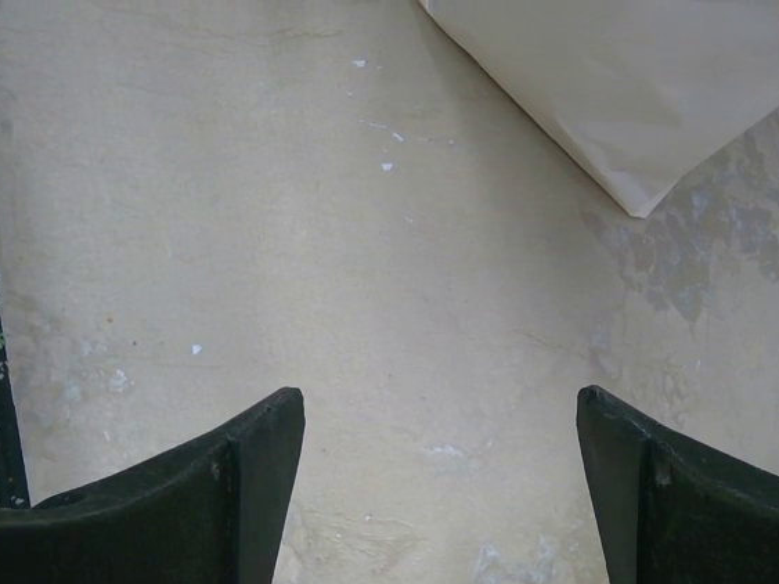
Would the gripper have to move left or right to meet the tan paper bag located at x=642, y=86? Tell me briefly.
right
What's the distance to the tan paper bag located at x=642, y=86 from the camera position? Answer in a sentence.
It's about 274 mm away.
